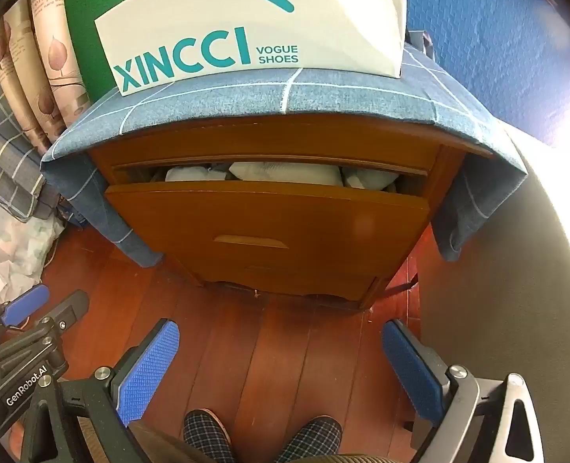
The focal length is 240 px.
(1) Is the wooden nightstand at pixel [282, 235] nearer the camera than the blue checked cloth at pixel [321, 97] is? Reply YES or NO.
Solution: NO
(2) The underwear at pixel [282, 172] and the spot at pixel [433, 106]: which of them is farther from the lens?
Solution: underwear at pixel [282, 172]
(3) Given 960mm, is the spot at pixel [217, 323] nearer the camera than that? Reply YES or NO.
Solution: YES
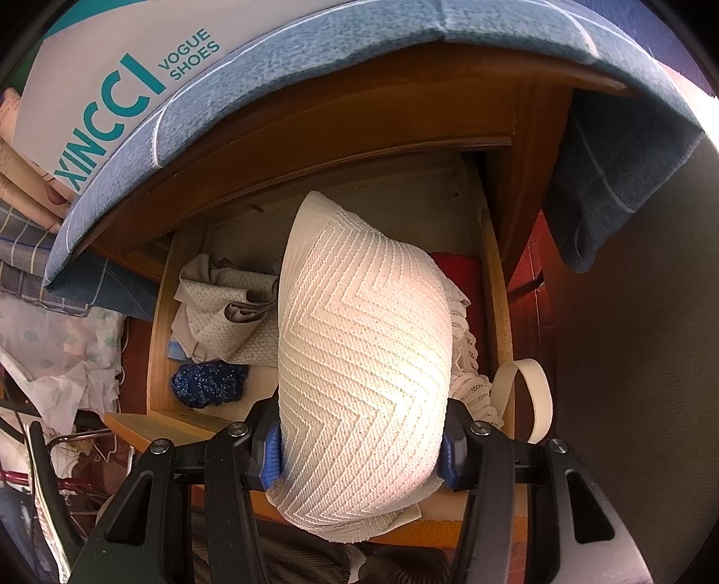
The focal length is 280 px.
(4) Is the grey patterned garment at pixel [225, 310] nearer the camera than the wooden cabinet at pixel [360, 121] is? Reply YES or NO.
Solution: NO
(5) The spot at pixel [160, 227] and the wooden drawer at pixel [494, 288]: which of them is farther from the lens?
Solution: spot at pixel [160, 227]
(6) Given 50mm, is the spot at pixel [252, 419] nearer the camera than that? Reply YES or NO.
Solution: NO
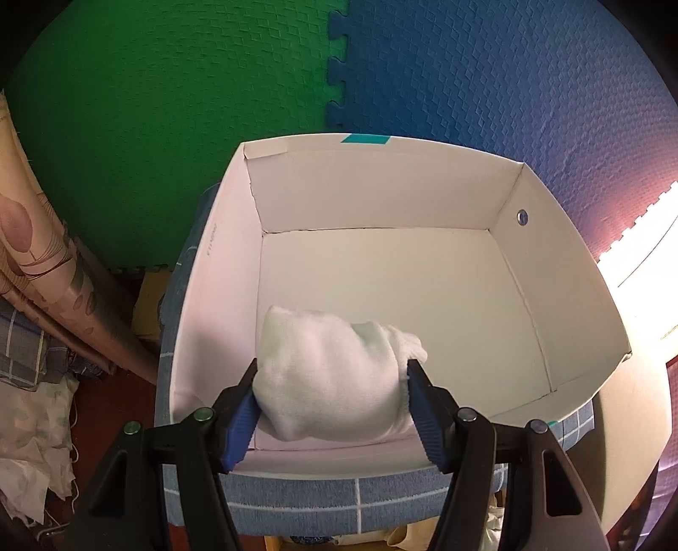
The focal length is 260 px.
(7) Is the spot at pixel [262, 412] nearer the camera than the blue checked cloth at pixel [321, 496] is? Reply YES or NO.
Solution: YES
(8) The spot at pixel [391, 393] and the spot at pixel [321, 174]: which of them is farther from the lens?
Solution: spot at pixel [321, 174]
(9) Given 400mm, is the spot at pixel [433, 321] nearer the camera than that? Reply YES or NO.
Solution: YES
